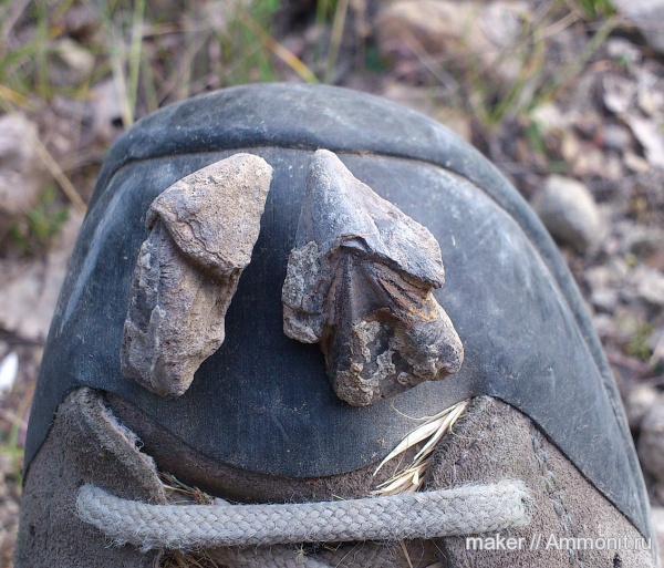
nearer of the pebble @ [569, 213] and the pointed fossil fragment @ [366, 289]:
The pointed fossil fragment
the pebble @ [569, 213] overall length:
2.1 centimetres
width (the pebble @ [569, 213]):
1.4 centimetres
